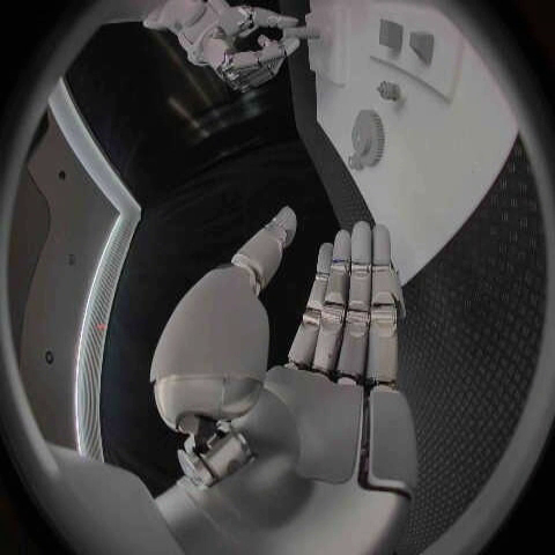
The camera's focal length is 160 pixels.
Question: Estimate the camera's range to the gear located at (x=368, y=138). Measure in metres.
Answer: That's 0.138 metres.

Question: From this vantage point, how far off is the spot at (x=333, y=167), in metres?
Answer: It's 0.300 metres away.

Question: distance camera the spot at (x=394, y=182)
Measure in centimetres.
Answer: Around 13.4 centimetres.

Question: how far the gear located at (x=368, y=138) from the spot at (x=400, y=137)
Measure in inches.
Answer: My estimate is 1.7 inches.

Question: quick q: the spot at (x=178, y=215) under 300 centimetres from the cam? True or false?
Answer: True.

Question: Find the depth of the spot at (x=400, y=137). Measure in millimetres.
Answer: Depth: 104 millimetres.

